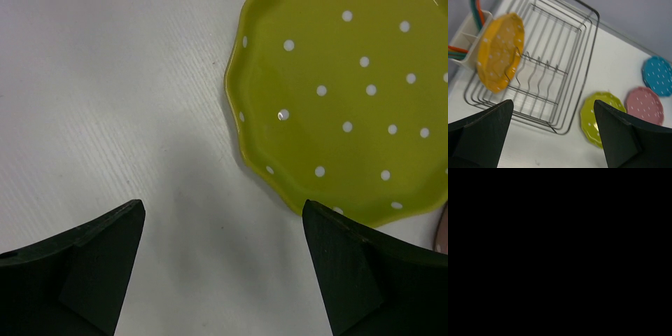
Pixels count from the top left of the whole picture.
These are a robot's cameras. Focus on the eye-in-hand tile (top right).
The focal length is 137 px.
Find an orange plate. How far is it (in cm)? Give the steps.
Pixel: (500, 51)
Edges: (488, 89), (511, 12)
Size in the image = sqrt((511 - 488)^2 + (89 - 12)^2) = 80 px
True size: about 17.1 cm
Distance = focal length * true size / size in the image = 137 * 17.1 / 80 = 29.3 cm
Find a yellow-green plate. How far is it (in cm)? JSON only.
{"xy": [588, 116], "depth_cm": 47.0}
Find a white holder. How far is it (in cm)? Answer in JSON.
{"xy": [466, 47], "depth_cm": 29.6}
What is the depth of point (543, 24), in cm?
49.6
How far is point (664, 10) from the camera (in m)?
0.466
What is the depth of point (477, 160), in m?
0.084
